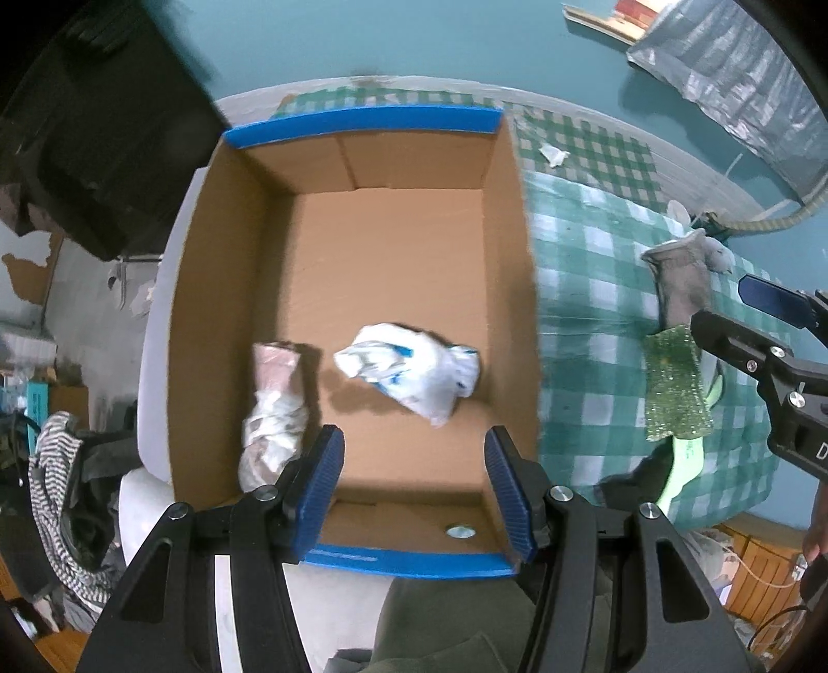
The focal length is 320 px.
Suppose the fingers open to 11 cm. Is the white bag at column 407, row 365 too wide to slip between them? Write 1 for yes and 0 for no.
0
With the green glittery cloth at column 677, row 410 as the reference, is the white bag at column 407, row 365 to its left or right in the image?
left
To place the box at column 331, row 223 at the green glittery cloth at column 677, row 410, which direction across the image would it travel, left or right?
right
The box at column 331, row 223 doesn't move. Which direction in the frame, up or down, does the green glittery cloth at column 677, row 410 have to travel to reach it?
up
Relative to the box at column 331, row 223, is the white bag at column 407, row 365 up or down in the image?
down
